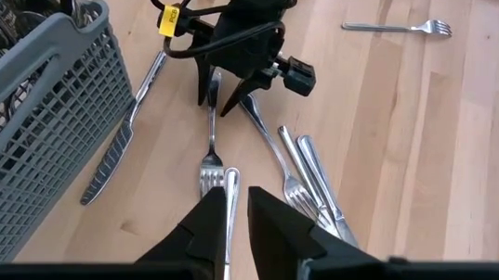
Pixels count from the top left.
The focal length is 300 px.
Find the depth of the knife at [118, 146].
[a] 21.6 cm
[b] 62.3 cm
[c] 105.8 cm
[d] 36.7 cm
d
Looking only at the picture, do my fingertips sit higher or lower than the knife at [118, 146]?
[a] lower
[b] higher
a
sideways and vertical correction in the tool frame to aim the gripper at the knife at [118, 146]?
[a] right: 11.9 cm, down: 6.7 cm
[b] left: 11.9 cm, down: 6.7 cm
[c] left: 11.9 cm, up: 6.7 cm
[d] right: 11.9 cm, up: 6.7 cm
b
